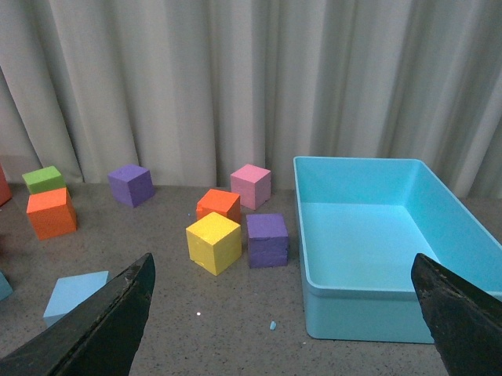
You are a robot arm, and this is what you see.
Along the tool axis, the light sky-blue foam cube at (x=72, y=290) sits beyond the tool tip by 18.7 centimetres.
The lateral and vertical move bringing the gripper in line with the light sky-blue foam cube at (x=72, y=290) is 22.4 centimetres to the left and 22.0 centimetres down.
